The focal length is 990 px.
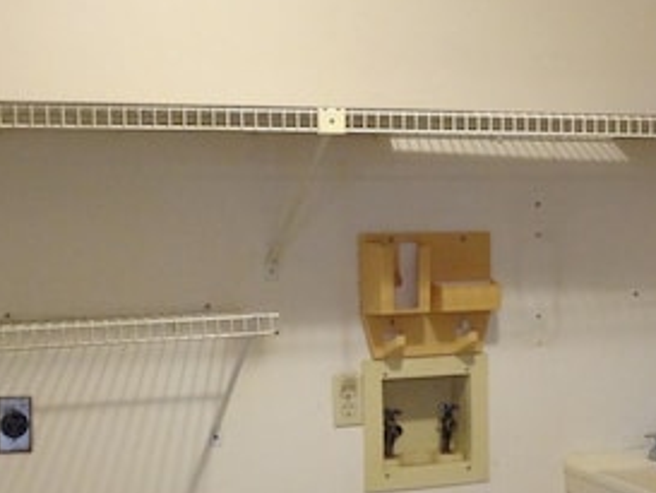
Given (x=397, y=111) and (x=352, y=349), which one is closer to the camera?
(x=397, y=111)

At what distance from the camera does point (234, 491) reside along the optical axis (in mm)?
2067

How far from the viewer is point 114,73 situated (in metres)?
1.99

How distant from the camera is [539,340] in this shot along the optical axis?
91.2 inches

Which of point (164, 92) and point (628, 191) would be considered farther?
point (628, 191)

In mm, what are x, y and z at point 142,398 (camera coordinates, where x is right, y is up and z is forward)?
(-381, -312, 2016)

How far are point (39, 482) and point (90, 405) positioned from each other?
18 cm

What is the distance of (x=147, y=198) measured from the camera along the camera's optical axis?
203cm

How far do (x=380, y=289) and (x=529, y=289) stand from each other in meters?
0.41

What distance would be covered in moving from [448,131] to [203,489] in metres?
0.89

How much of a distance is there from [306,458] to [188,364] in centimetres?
33

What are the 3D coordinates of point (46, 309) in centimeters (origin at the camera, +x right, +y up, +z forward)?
(-56, -13, 196)

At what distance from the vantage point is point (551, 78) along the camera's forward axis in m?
2.30

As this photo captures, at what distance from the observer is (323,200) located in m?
2.15

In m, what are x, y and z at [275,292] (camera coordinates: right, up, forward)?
(-0.11, -0.10, 2.11)

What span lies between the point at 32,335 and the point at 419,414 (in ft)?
2.93

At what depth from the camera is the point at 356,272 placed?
2169 millimetres

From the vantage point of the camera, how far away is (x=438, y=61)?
2214 mm

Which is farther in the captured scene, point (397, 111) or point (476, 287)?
point (476, 287)

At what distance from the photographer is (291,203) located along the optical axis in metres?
2.12

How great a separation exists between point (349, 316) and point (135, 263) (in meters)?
0.48
